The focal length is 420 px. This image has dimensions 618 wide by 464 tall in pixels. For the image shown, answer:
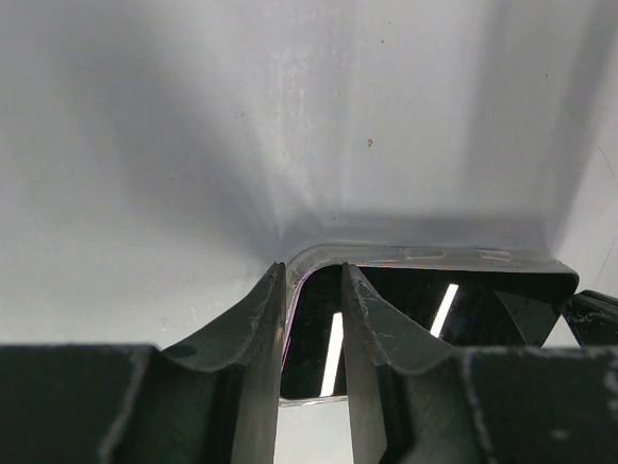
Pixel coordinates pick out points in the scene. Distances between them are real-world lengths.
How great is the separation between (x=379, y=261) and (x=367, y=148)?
4.3cm

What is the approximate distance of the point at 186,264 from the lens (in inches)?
5.59

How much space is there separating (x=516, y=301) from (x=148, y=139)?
0.17 metres

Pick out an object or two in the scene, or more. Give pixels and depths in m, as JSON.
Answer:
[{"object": "phone case", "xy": [433, 255], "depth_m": 0.171}]

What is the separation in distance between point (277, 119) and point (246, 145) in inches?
0.49

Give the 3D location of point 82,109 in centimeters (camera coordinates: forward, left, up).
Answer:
(10.9, 6.0, 3.3)

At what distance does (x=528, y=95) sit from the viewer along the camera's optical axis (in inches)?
6.11

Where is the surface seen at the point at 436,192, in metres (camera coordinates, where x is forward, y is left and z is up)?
(0.163, -0.051, 0.016)

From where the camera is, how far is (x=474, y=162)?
0.16 m

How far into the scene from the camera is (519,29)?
0.459 ft

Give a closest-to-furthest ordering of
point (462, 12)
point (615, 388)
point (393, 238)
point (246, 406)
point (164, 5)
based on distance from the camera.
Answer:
point (615, 388) → point (246, 406) → point (164, 5) → point (462, 12) → point (393, 238)

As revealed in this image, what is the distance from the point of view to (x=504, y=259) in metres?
0.18

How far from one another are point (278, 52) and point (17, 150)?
0.07 m

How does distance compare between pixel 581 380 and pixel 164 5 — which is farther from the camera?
pixel 164 5

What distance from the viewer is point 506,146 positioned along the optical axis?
0.16m

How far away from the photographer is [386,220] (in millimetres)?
162

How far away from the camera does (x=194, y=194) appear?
0.13 metres

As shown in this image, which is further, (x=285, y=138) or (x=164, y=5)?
(x=285, y=138)
